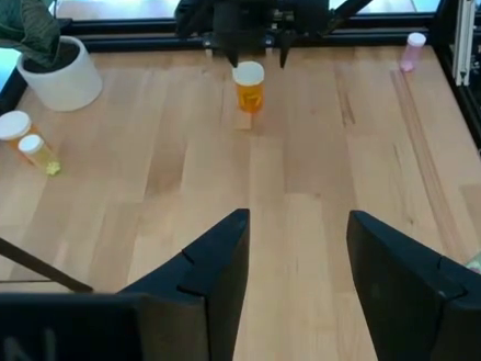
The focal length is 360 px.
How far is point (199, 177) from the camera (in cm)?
49.0
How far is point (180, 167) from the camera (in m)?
0.500
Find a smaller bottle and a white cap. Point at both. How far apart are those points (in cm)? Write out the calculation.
Smaller bottle: pixel (35, 148), depth ≈ 44.8 cm
White cap: pixel (13, 124), depth ≈ 46.0 cm
Offset in the image plane ≈ 4.9 cm
Depth offset = 46.0 - 44.8 = 1.2 cm
Total distance = √(offset in the image plane² + depth offset²) = √(4.9² + 1.2²) = 5.0 cm
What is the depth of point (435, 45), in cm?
64.7
